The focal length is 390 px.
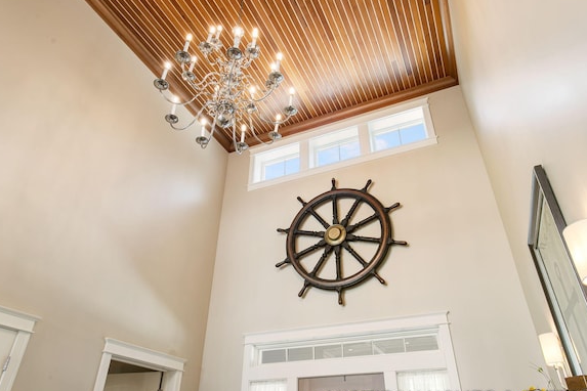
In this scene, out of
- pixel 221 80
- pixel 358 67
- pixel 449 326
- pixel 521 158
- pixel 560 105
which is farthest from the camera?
pixel 358 67

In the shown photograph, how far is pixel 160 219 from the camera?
4180 mm

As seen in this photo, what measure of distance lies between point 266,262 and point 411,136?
233cm

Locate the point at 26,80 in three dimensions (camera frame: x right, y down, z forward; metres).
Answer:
(-2.06, -0.89, 3.06)

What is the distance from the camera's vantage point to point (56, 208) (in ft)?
10.2

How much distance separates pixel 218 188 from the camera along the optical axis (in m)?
5.43

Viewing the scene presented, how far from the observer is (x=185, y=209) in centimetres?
465

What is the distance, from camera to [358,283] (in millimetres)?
4067

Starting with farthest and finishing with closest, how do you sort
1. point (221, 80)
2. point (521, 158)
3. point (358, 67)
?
point (358, 67), point (221, 80), point (521, 158)

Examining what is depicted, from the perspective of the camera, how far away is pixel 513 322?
11.0ft

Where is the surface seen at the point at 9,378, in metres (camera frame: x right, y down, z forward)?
(-1.82, 1.18, 2.55)

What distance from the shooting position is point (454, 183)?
4.20 meters

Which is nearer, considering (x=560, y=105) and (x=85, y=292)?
(x=560, y=105)

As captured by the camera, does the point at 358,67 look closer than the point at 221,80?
No

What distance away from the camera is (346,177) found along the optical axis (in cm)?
481

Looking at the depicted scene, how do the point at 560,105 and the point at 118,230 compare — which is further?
the point at 118,230

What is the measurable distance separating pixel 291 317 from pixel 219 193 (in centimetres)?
206

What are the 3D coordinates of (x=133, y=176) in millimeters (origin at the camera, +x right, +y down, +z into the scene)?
(-1595, -189, 3946)

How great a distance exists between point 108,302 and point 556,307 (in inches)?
130

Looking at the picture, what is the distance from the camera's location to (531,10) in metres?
1.54

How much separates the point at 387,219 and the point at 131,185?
8.75ft

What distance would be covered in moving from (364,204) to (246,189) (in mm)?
1716

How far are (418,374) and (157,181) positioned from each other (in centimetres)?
321
